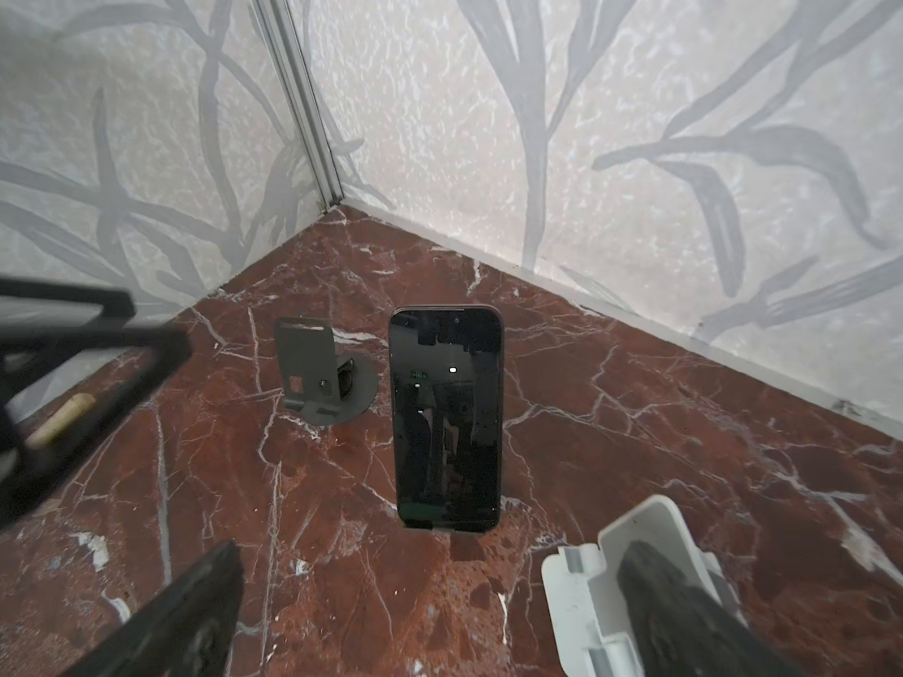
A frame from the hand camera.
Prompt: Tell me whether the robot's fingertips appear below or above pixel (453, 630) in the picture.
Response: above

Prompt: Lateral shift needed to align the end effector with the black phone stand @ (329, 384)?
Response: 9.1 centimeters to the left

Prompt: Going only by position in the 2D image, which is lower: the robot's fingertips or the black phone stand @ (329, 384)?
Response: the robot's fingertips

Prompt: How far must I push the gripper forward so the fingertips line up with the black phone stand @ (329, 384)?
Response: approx. 22.5 centimeters

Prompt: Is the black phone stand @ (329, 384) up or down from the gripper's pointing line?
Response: down

